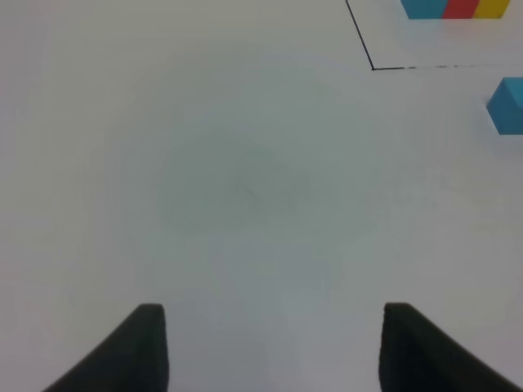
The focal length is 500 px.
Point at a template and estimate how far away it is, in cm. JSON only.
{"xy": [433, 45], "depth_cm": 58.2}
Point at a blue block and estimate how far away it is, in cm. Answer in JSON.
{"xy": [507, 107], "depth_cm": 50.3}
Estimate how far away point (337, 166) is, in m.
0.464
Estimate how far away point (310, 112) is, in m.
0.502
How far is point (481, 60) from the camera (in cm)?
57.2
